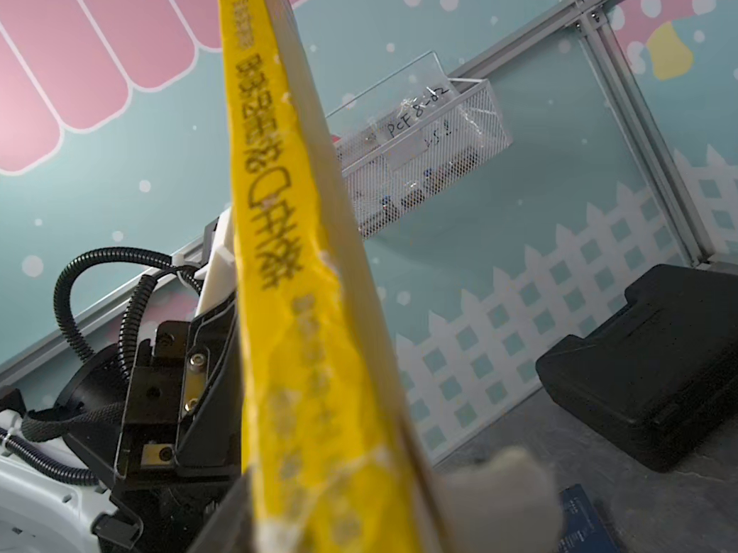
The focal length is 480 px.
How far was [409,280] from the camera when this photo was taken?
730 millimetres

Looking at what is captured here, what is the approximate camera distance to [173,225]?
0.676 meters

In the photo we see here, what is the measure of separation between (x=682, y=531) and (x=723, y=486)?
2.16 inches

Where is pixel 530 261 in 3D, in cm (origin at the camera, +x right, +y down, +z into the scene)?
(25.7, -2.6, 75.3)

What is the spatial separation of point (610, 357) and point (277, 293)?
1.892 ft

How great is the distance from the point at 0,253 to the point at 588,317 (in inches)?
34.38

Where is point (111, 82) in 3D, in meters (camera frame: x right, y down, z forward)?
(-0.350, -0.248, 0.633)

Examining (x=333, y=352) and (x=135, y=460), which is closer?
(x=333, y=352)

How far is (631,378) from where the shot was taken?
0.511 meters

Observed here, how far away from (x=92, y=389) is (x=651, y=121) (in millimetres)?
789

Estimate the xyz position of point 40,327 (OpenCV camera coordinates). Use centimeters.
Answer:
(-45.3, 6.2, 67.6)

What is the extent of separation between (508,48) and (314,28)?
0.932 feet

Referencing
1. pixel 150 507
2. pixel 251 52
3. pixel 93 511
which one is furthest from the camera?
pixel 93 511

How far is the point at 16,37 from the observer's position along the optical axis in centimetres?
60.8

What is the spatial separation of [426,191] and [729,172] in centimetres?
44.0

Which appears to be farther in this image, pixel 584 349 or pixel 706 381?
pixel 584 349

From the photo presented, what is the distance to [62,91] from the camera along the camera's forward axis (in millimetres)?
627

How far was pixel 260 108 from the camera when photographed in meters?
0.095

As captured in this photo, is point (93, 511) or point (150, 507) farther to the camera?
point (93, 511)

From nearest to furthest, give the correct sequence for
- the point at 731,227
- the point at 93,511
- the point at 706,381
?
the point at 93,511 < the point at 706,381 < the point at 731,227

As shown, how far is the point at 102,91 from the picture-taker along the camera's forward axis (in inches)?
24.94

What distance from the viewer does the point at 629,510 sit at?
1.554ft

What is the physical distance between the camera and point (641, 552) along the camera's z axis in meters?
0.437
